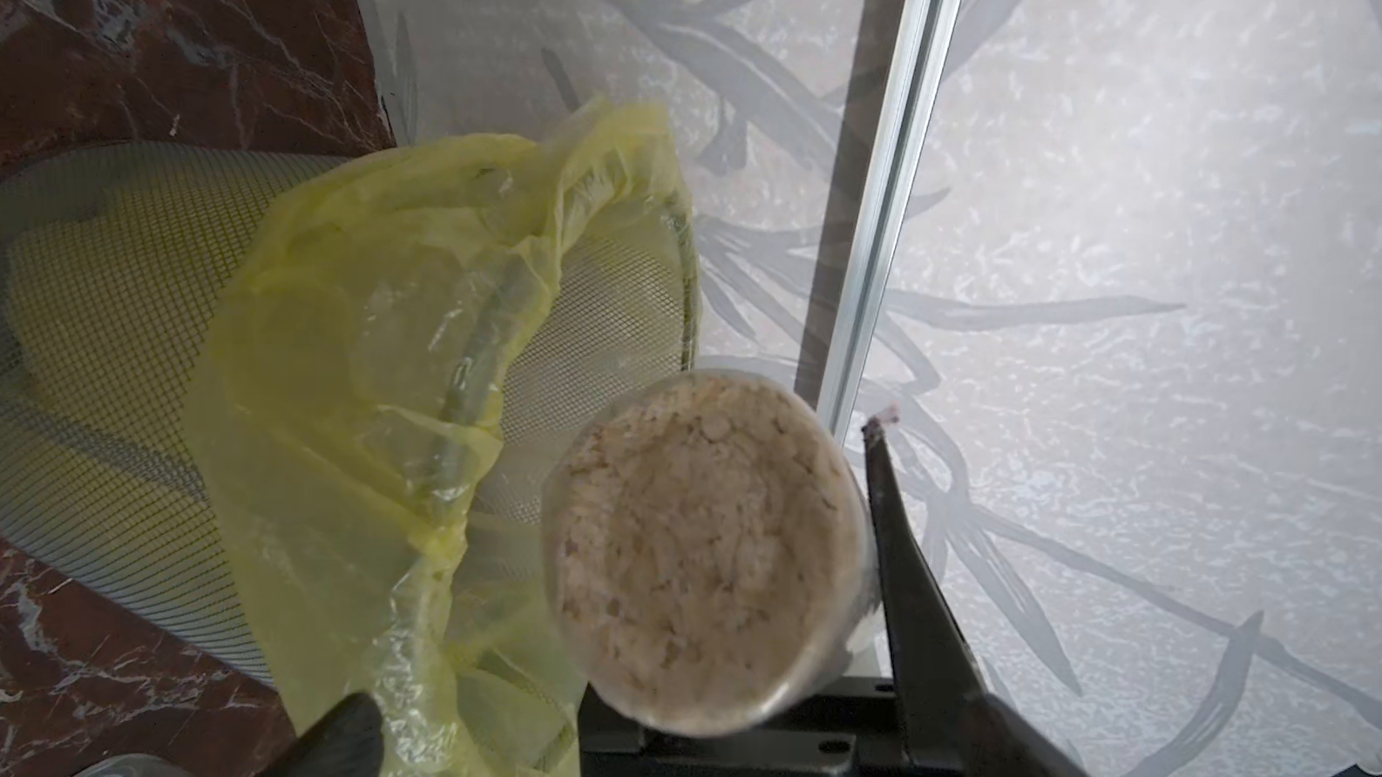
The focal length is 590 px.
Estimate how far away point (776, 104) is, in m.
0.41
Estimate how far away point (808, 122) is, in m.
0.41
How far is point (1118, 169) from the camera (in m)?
0.36
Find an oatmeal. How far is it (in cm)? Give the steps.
Location: (702, 548)
Endpoints: (553, 627), (856, 479)
Apparent span = sqrt((856 - 553)^2 + (627 - 479)^2) = 337 px
Actual span ≈ 6.2 cm
Depth = focal length * actual span / apparent span = 590 * 6.2 / 337 = 10.9 cm
